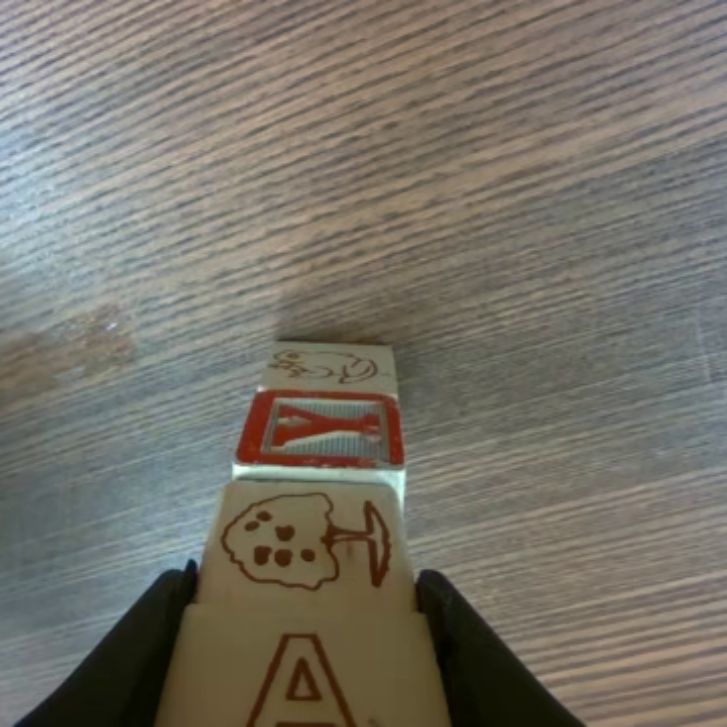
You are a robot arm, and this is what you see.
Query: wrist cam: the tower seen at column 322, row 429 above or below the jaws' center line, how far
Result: up 1 cm
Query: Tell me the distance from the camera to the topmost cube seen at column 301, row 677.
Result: 7 cm
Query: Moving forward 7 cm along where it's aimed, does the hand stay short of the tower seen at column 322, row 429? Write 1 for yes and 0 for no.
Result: 0
